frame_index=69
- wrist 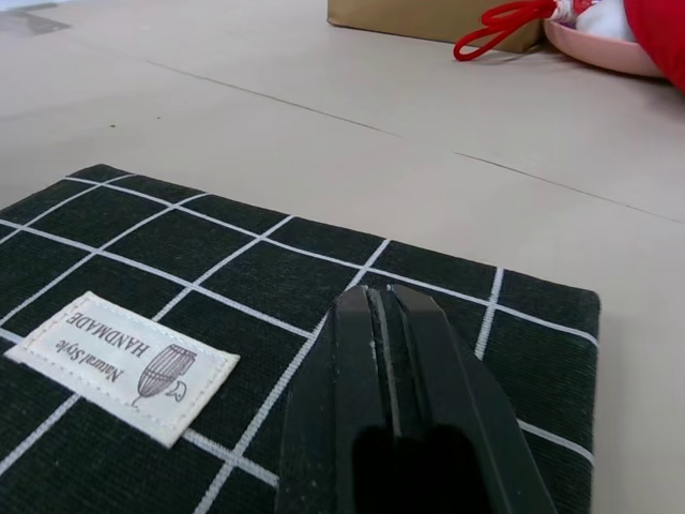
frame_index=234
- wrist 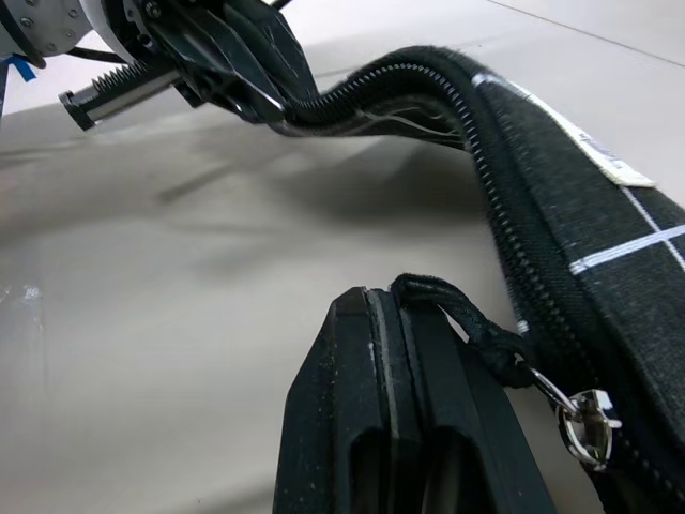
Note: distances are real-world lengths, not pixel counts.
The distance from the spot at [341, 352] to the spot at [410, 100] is 0.084 m.
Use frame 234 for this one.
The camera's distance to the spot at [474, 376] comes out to 0.068 m.
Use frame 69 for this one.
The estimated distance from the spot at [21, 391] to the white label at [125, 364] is 0.024 m.
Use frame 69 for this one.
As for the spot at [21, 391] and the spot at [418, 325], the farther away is the spot at [21, 391].
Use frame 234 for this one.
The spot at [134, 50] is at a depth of 0.177 m.
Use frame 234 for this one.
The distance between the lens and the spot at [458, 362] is 0.067 m.
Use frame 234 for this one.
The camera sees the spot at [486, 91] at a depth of 0.105 m.
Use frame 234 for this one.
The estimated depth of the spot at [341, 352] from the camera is 0.067 m.
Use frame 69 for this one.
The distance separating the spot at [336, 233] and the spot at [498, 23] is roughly 0.293 m.
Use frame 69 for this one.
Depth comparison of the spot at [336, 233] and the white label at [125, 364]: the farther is the spot at [336, 233].
